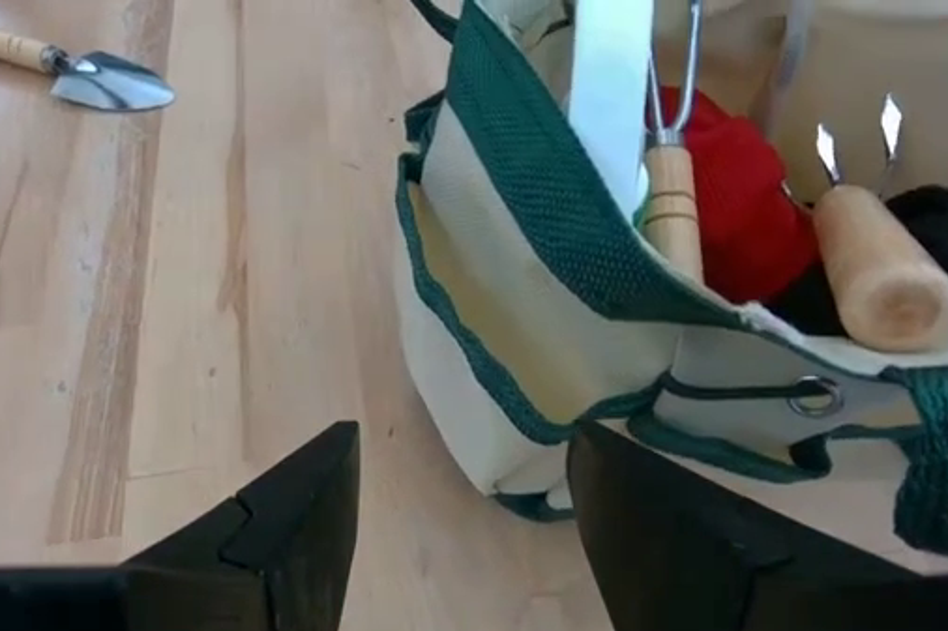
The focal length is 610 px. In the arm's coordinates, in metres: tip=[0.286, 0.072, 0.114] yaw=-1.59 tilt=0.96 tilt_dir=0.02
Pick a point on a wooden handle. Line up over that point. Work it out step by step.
Wooden handle: pixel (892, 289)
Where the gripper would land: (453, 591)
Error right in the picture ≈ 0.077 m
Error up in the picture ≈ 0.019 m
Picture right, in the arm's axes = (cos(yaw), sin(yaw)) = (cos(-1.59), sin(-1.59)) = (-0.019, -1.000)
Picture up, in the arm's axes = (-sin(yaw), cos(yaw)) = (1.000, -0.019)
Move = error right × picture right + error up × picture up = 0.077 × (-0.019, -1.000) + 0.019 × (1.000, -0.019) = (0.018, -0.077) m
Goal = tip + move = (0.286, 0.072) + (0.018, -0.077) = (0.304, -0.005) m
Length of the move = √(0.018² + (-0.077)²) = 0.079 m
Lined up already (within 0.02 m)? 0.079 ≥ 0.02, so no
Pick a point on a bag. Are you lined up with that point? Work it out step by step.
Bag: pixel (562, 336)
Where the gripper would land: (453, 591)
Error right in the picture ≈ 0.024 m
Error up in the picture ≈ 0.027 m
Picture right, in the arm's axes = (cos(yaw), sin(yaw)) = (cos(-1.59), sin(-1.59)) = (-0.019, -1.000)
Picture up, in the arm's axes = (-sin(yaw), cos(yaw)) = (1.000, -0.019)
Move = error right × picture right + error up × picture up = 0.024 × (-0.019, -1.000) + 0.027 × (1.000, -0.019) = (0.027, -0.025) m
Goal = tip + move = (0.286, 0.072) + (0.027, -0.025) = (0.313, 0.047) m
Length of the move = √(0.027² + (-0.025)²) = 0.037 m
Lined up (within 0.02 m)? 0.037 ≥ 0.02, so no
